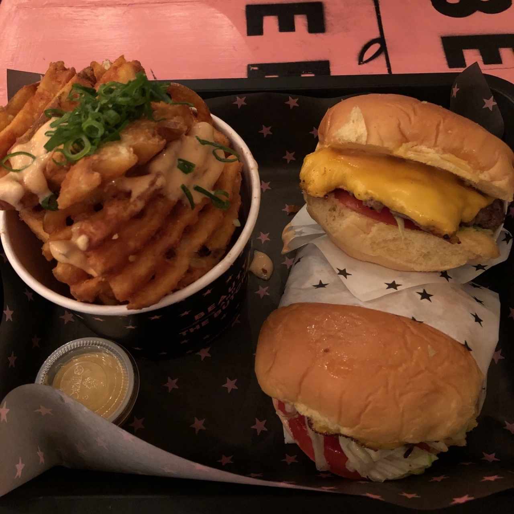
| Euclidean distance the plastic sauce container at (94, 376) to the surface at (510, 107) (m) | 0.266 |
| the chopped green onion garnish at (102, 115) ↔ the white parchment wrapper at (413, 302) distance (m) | 0.171 |
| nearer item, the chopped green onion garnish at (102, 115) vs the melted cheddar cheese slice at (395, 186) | chopped green onion garnish |
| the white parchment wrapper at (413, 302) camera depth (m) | 0.334 |
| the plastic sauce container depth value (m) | 0.341 |
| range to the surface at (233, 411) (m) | 0.344 |
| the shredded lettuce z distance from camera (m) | 0.324 |
